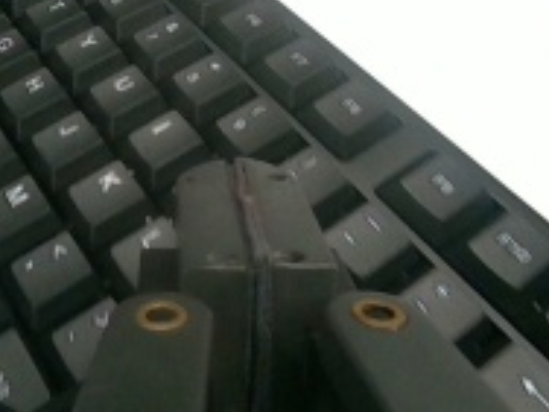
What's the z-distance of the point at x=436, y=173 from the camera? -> about 146mm
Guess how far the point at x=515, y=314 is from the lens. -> about 132mm
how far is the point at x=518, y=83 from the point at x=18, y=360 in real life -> about 156mm
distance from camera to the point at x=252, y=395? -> about 79mm
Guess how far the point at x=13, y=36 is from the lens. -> about 164mm
